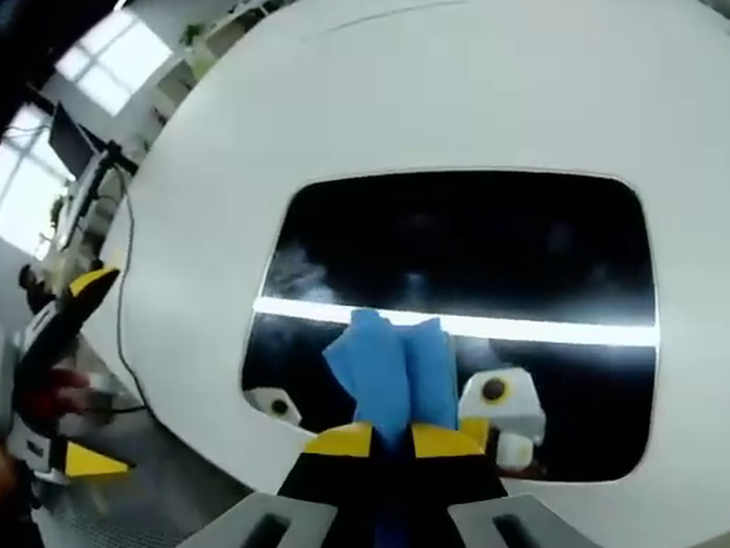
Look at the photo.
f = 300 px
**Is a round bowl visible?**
No

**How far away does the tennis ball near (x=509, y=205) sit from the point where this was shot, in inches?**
Not in view

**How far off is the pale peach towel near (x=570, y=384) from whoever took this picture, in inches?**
Pale peach towel not found

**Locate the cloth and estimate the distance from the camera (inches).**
(x=389, y=361), 4.2 inches

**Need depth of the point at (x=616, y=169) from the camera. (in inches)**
4.9 inches

